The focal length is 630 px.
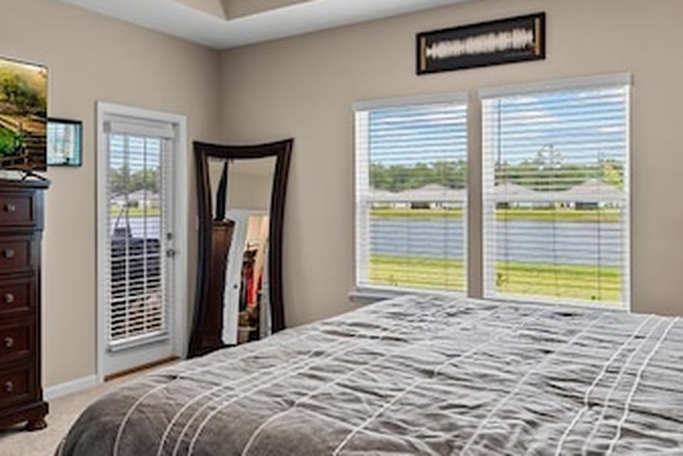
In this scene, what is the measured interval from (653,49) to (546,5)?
0.70m

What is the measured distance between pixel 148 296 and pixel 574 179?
3234 mm

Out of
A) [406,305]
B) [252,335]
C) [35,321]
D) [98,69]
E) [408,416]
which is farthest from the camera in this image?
[252,335]

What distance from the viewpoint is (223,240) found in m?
5.16

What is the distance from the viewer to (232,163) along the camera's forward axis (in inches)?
207

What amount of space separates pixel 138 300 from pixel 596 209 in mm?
3337

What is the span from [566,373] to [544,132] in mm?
2685

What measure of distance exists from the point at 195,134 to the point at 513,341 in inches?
145

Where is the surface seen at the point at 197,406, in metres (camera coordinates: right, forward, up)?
(-0.34, 1.44, -0.42)

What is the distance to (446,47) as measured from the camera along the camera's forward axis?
14.5 feet

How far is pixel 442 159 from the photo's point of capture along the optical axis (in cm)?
455

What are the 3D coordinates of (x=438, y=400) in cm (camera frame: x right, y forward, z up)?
(23, 154, -41)

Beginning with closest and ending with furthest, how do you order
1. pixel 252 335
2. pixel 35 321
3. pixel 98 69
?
pixel 35 321 → pixel 98 69 → pixel 252 335

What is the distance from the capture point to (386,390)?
161cm

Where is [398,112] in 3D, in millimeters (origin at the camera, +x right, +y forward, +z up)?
(402, 4684, 855)

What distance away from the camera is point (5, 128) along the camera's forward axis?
3.52m

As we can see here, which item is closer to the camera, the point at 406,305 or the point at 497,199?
the point at 406,305

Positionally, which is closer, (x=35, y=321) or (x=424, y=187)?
(x=35, y=321)

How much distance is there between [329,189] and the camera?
4.94 meters

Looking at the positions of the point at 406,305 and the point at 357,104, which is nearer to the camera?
the point at 406,305

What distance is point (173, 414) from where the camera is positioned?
4.68 ft

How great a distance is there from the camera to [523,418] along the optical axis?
1425 millimetres

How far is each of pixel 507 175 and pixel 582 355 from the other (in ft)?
7.98
